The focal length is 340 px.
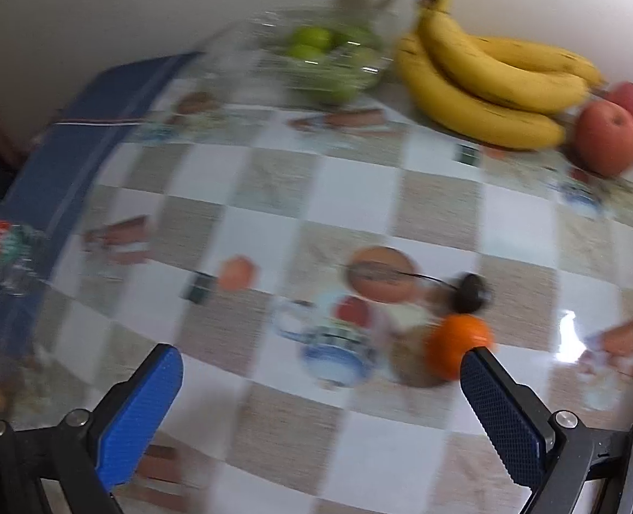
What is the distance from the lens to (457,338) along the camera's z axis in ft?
0.558

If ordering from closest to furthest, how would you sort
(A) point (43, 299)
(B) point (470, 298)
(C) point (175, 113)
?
(B) point (470, 298) < (A) point (43, 299) < (C) point (175, 113)

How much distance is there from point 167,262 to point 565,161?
0.370 meters

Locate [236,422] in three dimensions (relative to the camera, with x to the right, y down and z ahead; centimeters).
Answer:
(-5.3, 11.0, 19.8)

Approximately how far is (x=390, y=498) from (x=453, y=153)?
26.4 centimetres

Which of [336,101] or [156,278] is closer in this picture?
[156,278]

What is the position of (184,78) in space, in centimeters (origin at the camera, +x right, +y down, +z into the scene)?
(-18.0, -24.1, 38.2)

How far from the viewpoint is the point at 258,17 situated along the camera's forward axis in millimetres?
330

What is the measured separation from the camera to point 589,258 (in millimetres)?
201

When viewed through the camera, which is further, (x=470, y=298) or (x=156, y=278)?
(x=156, y=278)

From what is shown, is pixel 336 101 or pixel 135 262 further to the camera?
pixel 336 101

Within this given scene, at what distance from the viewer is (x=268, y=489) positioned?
0.575ft

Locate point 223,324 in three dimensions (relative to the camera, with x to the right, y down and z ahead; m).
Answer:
(-0.066, 0.048, 0.230)

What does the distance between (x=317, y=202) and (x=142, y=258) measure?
0.159 m

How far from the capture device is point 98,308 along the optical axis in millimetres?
251

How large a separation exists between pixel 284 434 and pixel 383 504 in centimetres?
7.9

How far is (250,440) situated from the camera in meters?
0.192

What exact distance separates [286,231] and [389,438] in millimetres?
163

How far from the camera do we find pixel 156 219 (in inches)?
10.91

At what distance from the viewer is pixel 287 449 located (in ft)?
0.613

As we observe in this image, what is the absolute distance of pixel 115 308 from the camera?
0.248 meters

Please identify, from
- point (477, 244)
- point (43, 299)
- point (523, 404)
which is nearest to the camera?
point (523, 404)

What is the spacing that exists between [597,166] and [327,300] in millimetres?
273
